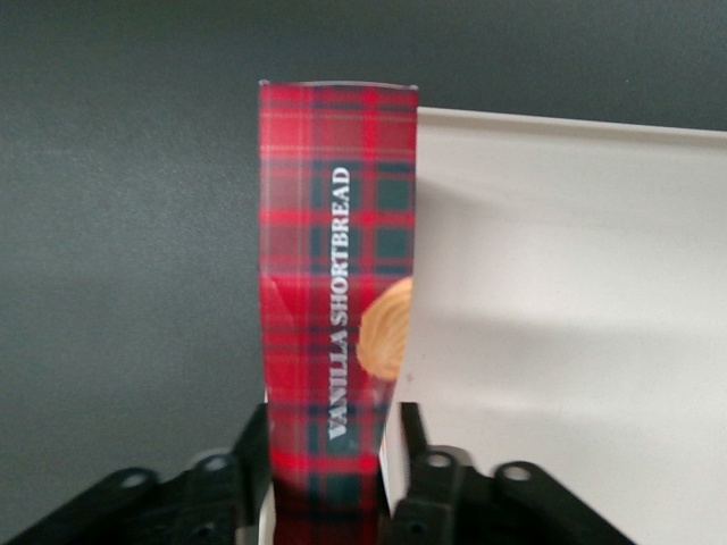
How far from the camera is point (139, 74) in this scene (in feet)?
0.68

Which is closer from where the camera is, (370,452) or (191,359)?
(370,452)

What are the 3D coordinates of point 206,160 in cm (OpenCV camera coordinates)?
(-7.7, -5.7, 21.1)

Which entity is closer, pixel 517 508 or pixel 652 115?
pixel 517 508

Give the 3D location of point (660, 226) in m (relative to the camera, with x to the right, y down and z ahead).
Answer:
(0.151, -0.027, 0.225)

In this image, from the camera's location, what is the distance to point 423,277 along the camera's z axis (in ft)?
0.71

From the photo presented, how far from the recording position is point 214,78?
0.687 feet

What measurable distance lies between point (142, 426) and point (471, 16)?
25.8 cm

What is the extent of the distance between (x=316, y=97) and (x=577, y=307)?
177 millimetres

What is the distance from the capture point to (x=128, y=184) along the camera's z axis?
0.21 meters

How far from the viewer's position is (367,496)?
4.42 inches

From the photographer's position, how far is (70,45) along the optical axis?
0.20 meters

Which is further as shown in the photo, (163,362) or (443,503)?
(163,362)

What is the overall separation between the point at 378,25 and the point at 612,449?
0.24 m

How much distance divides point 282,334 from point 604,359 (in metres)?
0.19

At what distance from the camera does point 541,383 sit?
0.22m

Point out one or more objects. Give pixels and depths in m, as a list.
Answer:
- red cookie box (337, 307): 0.108 m
- tray (568, 318): 0.223 m

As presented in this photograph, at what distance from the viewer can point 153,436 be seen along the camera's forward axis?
0.700 feet
